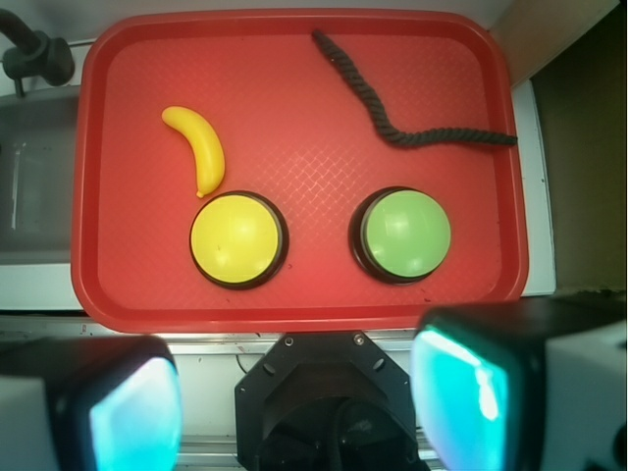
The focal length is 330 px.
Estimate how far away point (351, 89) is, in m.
0.322
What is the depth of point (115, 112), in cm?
32.0
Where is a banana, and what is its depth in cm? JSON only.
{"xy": [200, 147], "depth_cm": 29.7}
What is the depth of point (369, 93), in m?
0.314
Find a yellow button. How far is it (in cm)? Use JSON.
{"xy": [237, 238], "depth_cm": 27.0}
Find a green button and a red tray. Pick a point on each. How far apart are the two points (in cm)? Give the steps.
Green button: at (403, 234), depth ~ 27.1 cm
Red tray: at (107, 284), depth ~ 30.7 cm
Offset in the image plane ~ 27.8 cm
Depth offset = 30.7 - 27.1 = 3.6 cm
Distance = sqrt(offset in the image plane**2 + depth offset**2) = sqrt(27.8**2 + 3.6**2) = 28.0 cm
